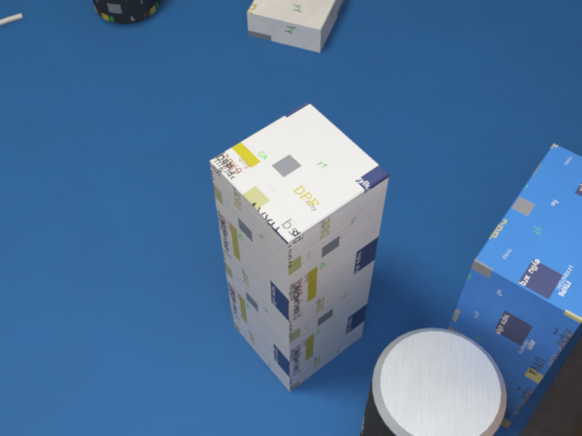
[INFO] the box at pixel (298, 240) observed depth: 0.371 metres
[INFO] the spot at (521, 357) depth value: 0.432 metres
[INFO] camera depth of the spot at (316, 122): 0.409 metres
